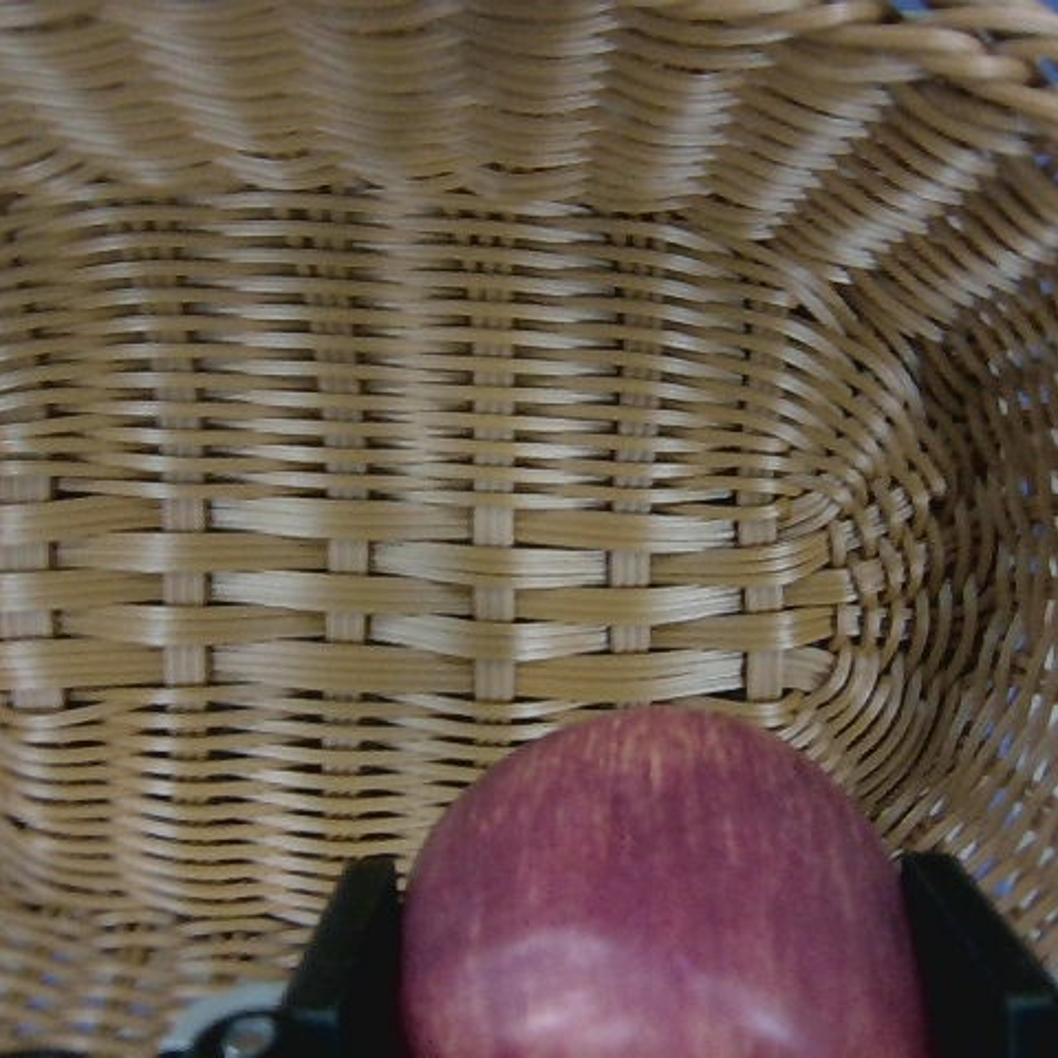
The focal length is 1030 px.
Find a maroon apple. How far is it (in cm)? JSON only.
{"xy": [655, 887], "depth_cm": 13.2}
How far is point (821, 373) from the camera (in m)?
0.227
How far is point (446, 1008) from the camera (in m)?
0.131
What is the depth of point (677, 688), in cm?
23.4
